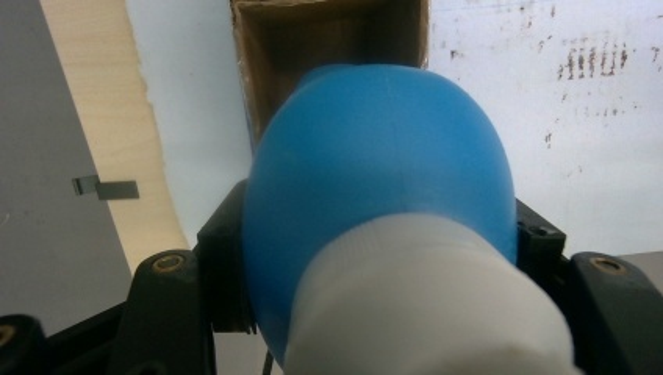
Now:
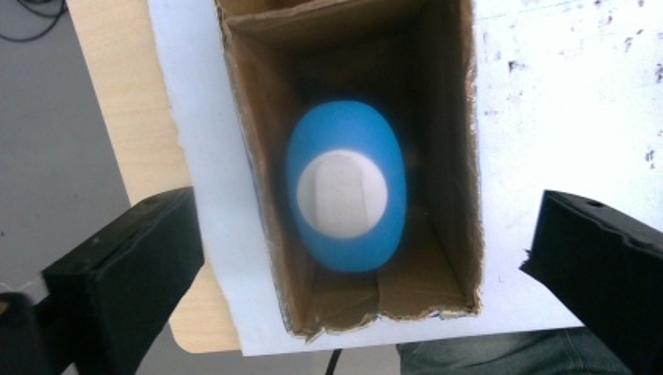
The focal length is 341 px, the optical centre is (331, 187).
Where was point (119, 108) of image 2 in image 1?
[80, 58]
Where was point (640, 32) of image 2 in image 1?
[550, 37]
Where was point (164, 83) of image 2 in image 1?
[133, 38]
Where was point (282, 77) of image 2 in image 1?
[263, 47]
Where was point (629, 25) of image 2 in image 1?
[543, 31]
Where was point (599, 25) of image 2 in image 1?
[521, 28]
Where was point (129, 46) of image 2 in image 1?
out of view
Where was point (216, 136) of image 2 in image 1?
[186, 95]
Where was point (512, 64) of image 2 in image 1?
[453, 53]
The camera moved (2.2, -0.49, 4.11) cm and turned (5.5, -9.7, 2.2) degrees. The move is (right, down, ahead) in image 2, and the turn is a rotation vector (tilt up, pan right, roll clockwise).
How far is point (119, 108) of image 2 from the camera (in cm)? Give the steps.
Match in image 1: (80, 58)
Lens distortion: small
With the camera's turn undone = (80, 58) rotated by (-5.5, 9.7, -2.2) degrees = (162, 112)
Parallax in x = 162 - 119 = 43 px
Pixels from centre = 162 - 331 = -169 px
Depth = (focal length * move right - pixels from centre * move ahead) / parallax = (341 * 2.2 - (-169) * 4.11) / 43 = (750.2 - (-694.59)) / 43 = 1444.79 / 43 = 33.6 cm
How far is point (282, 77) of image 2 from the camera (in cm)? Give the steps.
Match in image 1: (263, 47)
Lens distortion: small
With the camera's turn undone = (263, 47) rotated by (-5.5, 9.7, -2.2) degrees = (318, 88)
Parallax in x = 318 - 282 = 36 px
Pixels from centre = 318 - 331 = -13 px
Depth = (focal length * move right - pixels from centre * move ahead) / parallax = (341 * 2.2 - (-13) * 4.11) / 36 = (750.2 - (-53.43)) / 36 = 803.63 / 36 = 22.3 cm
